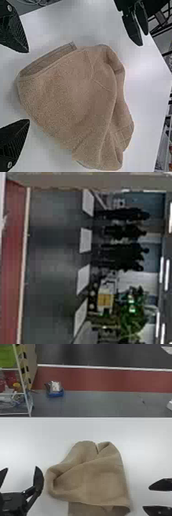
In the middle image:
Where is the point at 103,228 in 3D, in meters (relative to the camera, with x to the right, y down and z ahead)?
(0.502, -0.945, 9.728)

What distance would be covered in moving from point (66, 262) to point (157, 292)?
257.12 inches

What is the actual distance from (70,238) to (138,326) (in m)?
4.888

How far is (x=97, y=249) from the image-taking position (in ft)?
31.052

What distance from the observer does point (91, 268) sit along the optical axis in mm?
9014

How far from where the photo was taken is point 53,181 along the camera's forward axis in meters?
2.617

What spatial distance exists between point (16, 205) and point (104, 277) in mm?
7856

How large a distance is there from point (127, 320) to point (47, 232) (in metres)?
6.041

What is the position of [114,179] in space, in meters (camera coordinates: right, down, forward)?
(0.220, -0.623, 2.454)

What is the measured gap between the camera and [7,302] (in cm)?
290.3

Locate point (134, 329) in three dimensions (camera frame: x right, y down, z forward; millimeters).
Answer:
(1368, 2059, 9399)

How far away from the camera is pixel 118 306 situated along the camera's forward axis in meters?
9.967

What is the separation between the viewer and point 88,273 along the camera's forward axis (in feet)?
27.773

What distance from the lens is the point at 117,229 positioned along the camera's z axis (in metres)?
10.190

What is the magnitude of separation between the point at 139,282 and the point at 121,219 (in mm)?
2461

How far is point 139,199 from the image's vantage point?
1161.1 cm

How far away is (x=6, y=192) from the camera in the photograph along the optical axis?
2.604m
